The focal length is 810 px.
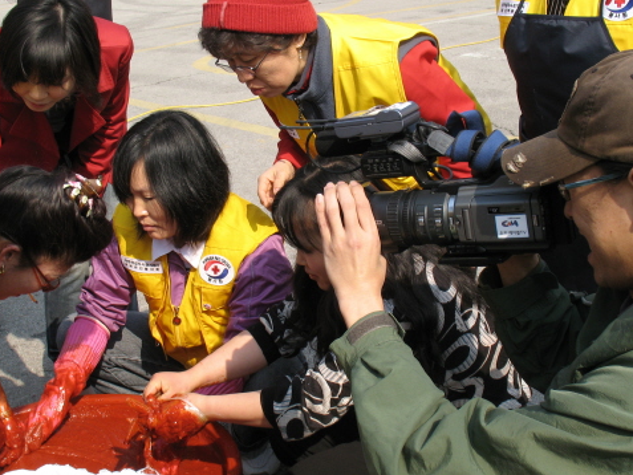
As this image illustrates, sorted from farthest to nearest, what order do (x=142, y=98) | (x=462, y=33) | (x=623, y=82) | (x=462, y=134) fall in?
(x=462, y=33) > (x=142, y=98) > (x=462, y=134) > (x=623, y=82)

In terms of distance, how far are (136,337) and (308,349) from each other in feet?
2.32

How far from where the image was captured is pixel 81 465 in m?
2.30

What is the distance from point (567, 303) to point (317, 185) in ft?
2.02

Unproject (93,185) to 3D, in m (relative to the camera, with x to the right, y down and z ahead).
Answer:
(-0.62, -0.15, 2.24)

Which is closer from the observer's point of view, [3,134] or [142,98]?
[3,134]

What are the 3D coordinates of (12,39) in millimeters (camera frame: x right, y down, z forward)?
(-994, -649, 2603)

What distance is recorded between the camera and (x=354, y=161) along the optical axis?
196 cm

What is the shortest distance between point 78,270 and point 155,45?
7.19 metres

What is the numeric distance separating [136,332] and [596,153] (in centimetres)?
187

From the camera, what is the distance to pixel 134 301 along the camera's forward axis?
3.38m

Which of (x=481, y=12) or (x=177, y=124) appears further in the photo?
(x=481, y=12)

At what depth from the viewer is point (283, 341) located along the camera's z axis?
2.36 meters

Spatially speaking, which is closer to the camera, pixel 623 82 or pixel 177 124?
pixel 623 82

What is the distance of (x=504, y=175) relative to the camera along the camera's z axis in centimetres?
149

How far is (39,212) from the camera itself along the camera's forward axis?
2069 mm

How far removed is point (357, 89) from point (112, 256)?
3.13 feet

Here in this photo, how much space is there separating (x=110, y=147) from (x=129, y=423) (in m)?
1.22

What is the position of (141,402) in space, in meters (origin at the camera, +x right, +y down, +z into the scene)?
(-0.50, 0.47, 2.28)

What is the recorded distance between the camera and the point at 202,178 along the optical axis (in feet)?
7.75

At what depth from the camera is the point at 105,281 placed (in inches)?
101

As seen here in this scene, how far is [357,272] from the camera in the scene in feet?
4.71

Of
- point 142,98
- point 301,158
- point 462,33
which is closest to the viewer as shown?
point 301,158
